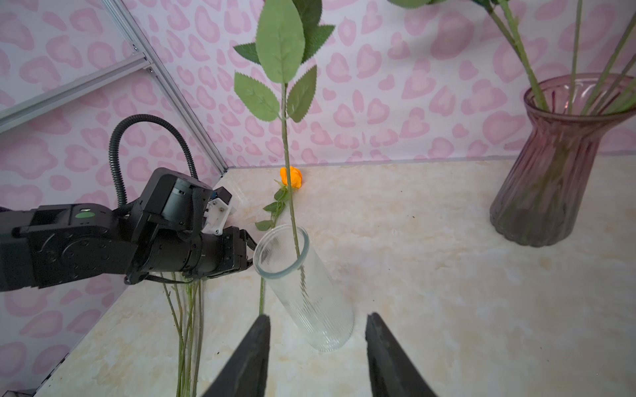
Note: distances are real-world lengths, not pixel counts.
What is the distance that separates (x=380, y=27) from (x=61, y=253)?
1.889 ft

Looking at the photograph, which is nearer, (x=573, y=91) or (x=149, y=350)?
(x=573, y=91)

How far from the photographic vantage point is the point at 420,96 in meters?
0.50

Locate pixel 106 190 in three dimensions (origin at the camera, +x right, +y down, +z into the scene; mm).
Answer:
(-576, -25, 609)

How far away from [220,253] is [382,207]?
1.128 feet

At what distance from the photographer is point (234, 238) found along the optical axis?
355 millimetres

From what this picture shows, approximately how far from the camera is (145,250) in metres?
0.27

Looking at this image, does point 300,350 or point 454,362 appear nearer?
point 454,362

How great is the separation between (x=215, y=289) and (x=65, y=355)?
0.44 m

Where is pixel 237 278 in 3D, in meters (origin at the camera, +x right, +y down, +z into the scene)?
(-0.173, 0.164, 0.492)

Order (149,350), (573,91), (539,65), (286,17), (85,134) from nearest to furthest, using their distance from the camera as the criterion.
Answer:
(286,17) < (573,91) < (539,65) < (149,350) < (85,134)

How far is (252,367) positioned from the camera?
0.07m

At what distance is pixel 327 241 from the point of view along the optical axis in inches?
19.18

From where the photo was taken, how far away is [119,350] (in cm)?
45.6

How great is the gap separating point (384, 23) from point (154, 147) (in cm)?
72.6

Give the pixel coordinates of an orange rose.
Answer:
(294, 177)

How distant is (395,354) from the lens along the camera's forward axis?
6.9cm

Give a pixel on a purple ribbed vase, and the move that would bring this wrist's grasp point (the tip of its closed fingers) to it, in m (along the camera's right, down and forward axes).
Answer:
(551, 172), offset (0.303, -0.083, 0.190)

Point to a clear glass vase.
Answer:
[309,292]

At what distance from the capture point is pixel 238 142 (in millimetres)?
808
